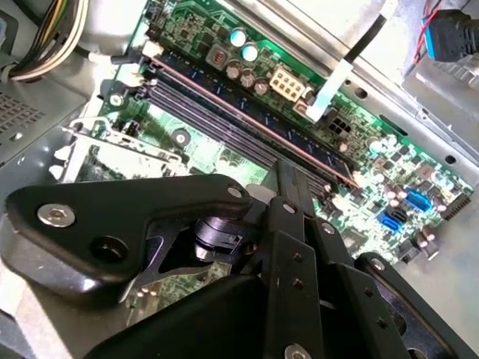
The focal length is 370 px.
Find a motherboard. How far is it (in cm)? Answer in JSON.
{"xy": [213, 95], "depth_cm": 19.1}
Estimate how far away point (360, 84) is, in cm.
23.0
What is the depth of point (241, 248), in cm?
11.3
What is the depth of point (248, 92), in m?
0.21
